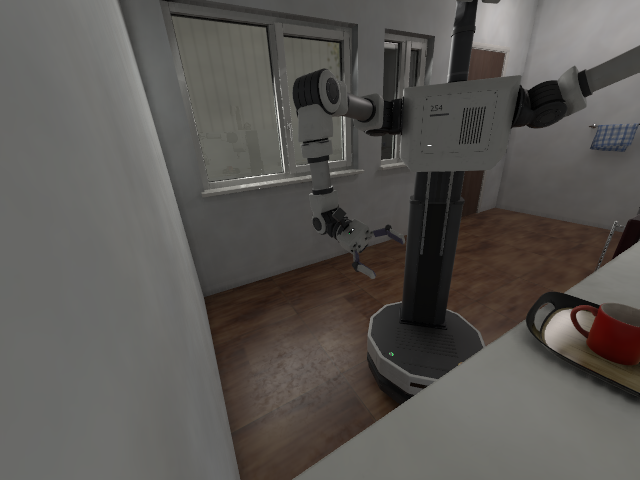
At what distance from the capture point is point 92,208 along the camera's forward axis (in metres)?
0.23

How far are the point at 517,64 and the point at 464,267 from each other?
2845 mm

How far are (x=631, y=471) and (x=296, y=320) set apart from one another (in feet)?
5.28

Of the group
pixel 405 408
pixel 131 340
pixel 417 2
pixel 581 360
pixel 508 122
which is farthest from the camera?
pixel 417 2

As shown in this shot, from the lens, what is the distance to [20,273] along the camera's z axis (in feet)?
0.39

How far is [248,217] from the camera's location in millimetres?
2145

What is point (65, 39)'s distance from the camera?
27.6 centimetres

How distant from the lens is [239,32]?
3.15 metres

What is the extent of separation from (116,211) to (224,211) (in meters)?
1.83

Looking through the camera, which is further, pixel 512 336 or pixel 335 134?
pixel 335 134

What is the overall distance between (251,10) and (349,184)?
1508mm

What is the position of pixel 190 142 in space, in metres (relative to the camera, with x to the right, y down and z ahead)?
(-0.913, -0.688, 1.781)

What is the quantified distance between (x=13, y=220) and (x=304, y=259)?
8.003ft

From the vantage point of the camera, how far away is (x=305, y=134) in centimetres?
60.2

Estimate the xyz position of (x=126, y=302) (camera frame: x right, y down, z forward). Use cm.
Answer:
(-18.9, 6.1, 24.7)

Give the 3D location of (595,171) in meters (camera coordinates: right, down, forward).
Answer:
(3.194, -0.794, 2.928)

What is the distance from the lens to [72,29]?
0.31 m

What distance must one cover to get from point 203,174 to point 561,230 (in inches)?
155.06

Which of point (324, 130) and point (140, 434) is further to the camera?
point (324, 130)

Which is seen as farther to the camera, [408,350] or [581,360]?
[408,350]

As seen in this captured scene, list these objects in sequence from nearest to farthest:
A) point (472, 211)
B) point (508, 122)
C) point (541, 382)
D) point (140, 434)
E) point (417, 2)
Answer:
point (140, 434) → point (541, 382) → point (508, 122) → point (417, 2) → point (472, 211)

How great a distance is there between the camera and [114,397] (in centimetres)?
17.4

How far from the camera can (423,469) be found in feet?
1.22
